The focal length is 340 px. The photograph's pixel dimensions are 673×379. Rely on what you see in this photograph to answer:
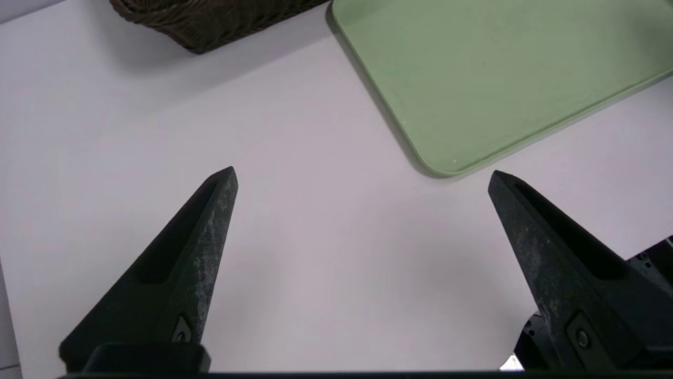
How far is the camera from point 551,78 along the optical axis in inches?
14.98

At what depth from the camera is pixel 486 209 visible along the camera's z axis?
341mm

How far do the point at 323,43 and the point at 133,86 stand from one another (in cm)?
22.9

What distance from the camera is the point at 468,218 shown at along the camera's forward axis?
1.109 ft

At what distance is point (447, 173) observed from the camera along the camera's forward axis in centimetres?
34.4

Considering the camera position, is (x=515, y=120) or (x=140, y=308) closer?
(x=140, y=308)

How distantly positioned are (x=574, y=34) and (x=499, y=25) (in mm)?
88

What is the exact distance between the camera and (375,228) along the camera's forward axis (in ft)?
1.11

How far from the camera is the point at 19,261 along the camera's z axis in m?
0.34

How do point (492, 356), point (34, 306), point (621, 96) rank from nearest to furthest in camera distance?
point (492, 356), point (34, 306), point (621, 96)

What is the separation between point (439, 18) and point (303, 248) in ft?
1.05

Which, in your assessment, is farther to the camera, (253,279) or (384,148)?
(384,148)

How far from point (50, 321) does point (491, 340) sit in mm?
412

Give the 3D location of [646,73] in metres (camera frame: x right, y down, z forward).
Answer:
(0.352, -0.133, 0.380)

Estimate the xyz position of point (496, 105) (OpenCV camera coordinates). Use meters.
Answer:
(0.177, -0.095, 0.372)

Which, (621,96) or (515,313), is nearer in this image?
(515,313)

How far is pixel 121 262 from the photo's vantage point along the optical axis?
1.091 ft

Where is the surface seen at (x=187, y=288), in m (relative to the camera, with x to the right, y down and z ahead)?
(-0.035, 0.023, 0.080)

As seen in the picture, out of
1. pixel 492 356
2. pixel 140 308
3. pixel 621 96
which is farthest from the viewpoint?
pixel 621 96

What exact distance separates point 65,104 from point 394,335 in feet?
1.45

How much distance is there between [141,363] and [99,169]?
0.38m

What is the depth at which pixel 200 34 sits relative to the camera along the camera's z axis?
0.36 metres

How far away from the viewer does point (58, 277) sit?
1.082ft
